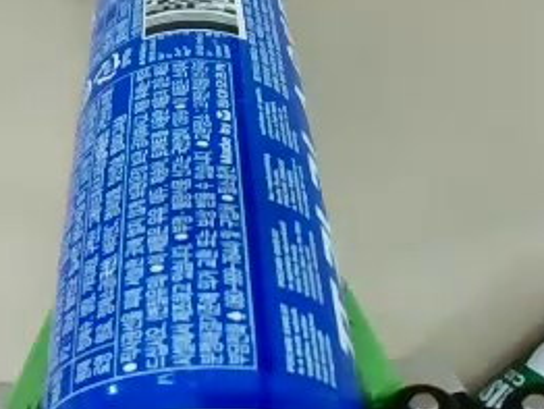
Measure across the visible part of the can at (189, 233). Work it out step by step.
Actual size ≈ 5.6 cm
Edge pixels: (65, 233), (331, 233)
Size in the image = 331 - 65 = 266 px
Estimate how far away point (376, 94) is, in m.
0.25
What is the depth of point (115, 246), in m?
0.14
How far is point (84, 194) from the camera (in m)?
0.15
